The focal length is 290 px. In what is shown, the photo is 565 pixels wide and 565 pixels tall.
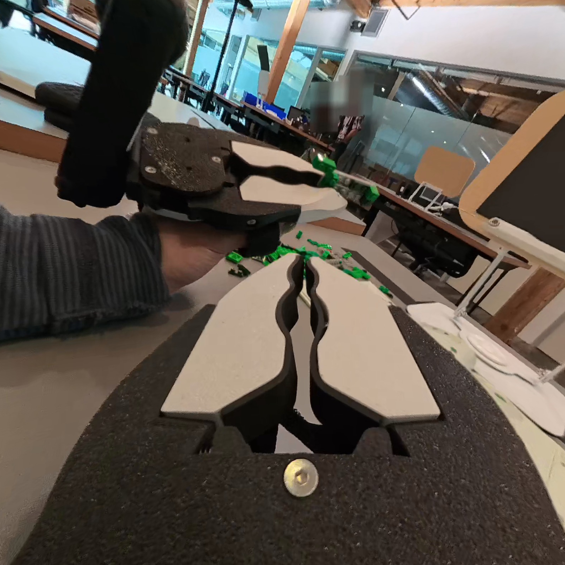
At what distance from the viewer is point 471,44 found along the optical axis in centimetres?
350.2

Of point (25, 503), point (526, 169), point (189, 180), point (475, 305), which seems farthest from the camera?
point (475, 305)

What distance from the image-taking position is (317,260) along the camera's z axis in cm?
11.9

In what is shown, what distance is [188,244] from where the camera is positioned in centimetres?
19.6

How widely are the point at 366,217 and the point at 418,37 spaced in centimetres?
371.0

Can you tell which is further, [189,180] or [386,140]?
[386,140]

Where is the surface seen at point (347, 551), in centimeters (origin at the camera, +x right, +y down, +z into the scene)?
(0.9, 3.9, 4.1)

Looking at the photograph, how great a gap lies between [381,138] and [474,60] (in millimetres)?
1491

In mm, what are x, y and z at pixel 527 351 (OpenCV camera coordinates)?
(2419, 687, 2672)

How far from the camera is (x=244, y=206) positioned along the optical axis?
0.582ft

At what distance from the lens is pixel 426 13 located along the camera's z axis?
3987 millimetres

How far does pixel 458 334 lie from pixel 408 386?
43.4 cm

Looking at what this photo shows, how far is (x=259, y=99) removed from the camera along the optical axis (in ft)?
11.255

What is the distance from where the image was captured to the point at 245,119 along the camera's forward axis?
4.380m

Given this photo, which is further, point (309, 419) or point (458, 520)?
point (309, 419)

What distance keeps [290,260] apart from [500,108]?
470.4cm

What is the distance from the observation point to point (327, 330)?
85mm

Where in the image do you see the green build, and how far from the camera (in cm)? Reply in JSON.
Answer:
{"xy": [326, 169], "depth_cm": 21.3}
